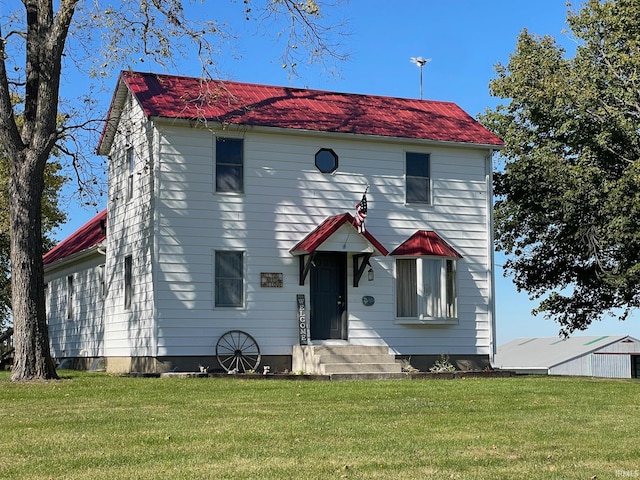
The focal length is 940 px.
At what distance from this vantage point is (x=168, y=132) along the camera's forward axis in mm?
20594

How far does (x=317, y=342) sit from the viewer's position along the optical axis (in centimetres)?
2139

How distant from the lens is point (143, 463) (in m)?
8.46

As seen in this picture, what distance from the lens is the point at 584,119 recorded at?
2769 centimetres

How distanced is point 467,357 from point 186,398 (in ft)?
33.8

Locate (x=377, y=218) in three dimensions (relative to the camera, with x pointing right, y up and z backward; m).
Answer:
(1.36, 0.51, -22.25)

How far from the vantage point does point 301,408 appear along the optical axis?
12766 millimetres

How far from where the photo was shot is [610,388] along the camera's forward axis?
17484 mm

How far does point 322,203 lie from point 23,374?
25.0ft

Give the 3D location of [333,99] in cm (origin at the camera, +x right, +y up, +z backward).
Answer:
(35, 361, -2411)

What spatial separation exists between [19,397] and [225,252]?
23.0ft

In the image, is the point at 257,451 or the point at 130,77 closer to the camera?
the point at 257,451

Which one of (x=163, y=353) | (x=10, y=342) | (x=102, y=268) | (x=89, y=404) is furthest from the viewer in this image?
(x=10, y=342)

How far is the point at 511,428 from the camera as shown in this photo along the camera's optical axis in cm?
1086

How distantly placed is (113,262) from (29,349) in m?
5.12

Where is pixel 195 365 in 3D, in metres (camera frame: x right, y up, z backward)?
(-2.69, -2.71, -20.28)

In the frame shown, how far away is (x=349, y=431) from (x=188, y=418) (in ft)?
7.46

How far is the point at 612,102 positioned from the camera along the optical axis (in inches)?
1098

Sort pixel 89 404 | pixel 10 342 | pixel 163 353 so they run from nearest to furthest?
pixel 89 404 → pixel 163 353 → pixel 10 342

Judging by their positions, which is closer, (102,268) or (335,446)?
(335,446)

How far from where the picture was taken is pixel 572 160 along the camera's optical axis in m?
28.1

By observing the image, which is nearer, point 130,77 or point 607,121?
point 130,77

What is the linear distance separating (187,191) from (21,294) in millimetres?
4151
